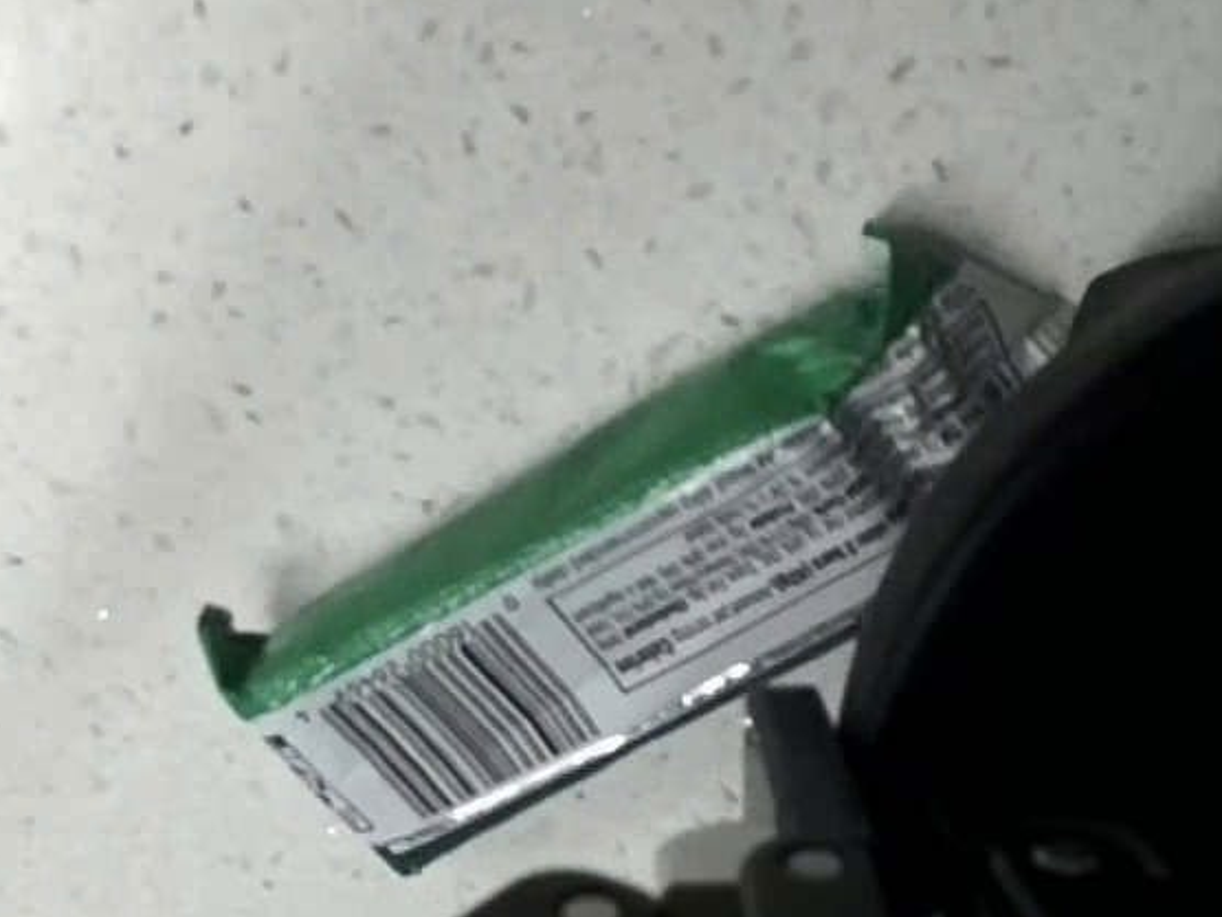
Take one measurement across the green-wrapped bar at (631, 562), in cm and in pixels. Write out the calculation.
Actual size ≈ 12.6 cm
Edges: (284, 763), (1070, 309)
Size in pixels = √((1070 − 284)² + (763 − 309)²) = 908 px
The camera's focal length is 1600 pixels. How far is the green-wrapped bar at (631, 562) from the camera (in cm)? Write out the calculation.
Distance = focal length × actual size ÷ size in pixels = 1600 × 12.6 ÷ 908 = 22.2 cm
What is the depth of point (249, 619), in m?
0.25
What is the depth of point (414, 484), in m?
0.23
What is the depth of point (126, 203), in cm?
22.0
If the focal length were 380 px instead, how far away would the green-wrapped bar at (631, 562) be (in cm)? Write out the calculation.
Distance = focal length × actual size ÷ size in pixels = 380 × 12.6 ÷ 908 = 5.3 cm
